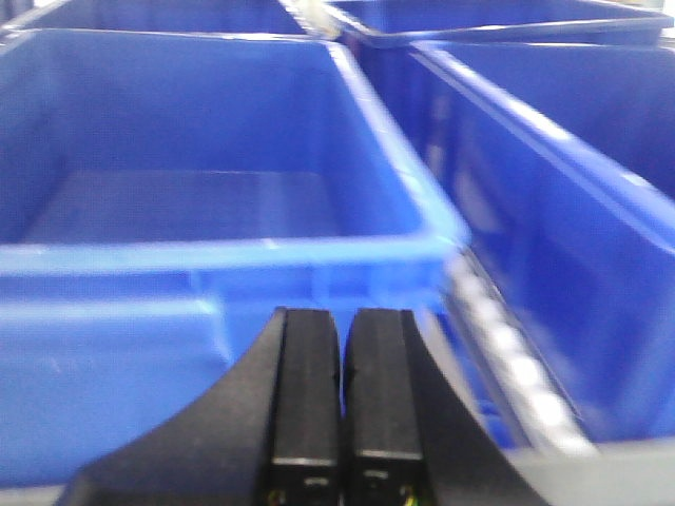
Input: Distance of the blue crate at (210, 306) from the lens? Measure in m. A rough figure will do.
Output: 0.23
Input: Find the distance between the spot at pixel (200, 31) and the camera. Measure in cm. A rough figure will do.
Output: 96
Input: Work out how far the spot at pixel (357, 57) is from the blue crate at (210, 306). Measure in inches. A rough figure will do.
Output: 23
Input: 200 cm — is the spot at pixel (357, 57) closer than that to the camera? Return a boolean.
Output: True
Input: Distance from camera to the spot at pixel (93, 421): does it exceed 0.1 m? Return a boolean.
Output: True
